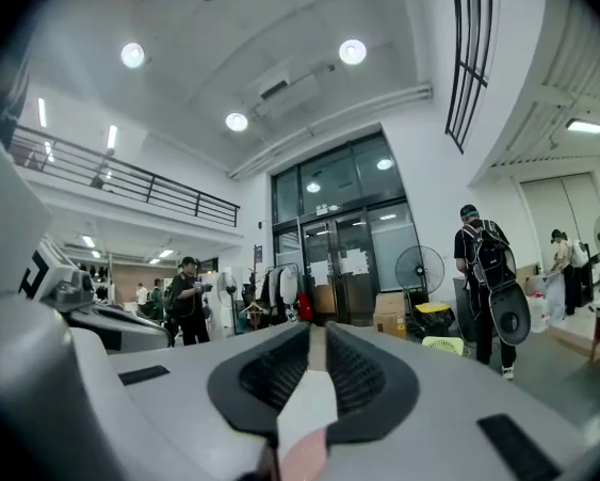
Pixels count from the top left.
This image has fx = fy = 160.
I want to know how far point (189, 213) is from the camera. 411.3 centimetres.
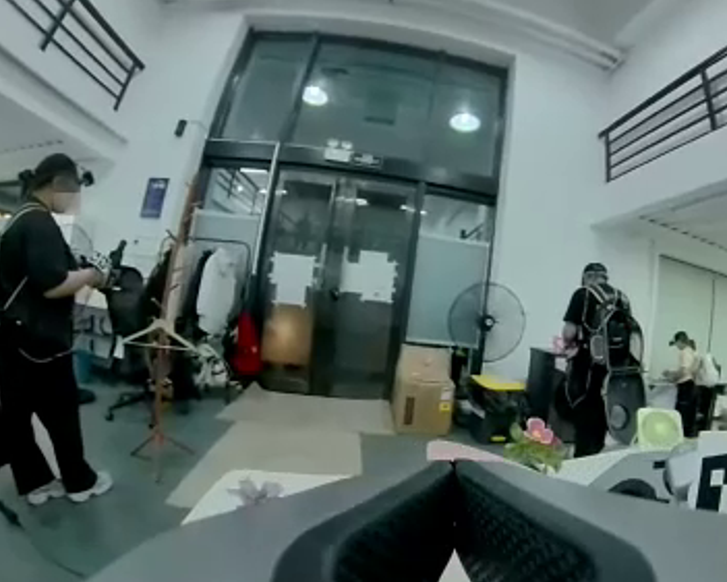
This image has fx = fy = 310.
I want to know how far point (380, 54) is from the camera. 391.7 centimetres.
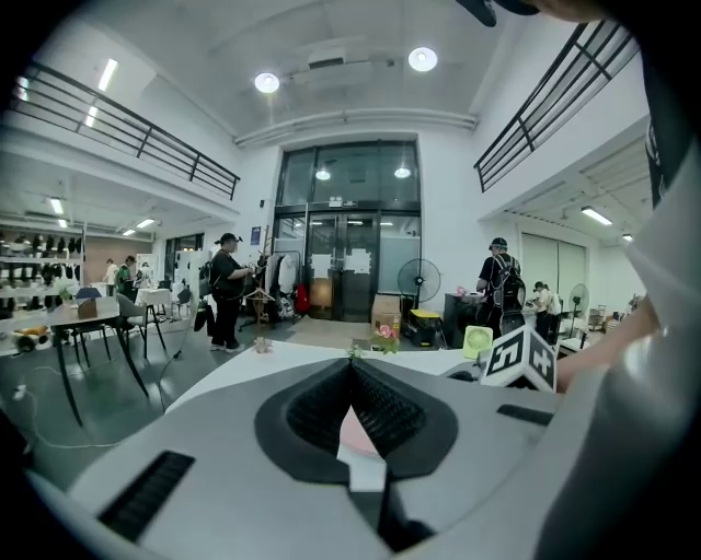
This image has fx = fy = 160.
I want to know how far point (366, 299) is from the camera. 387.1 centimetres.
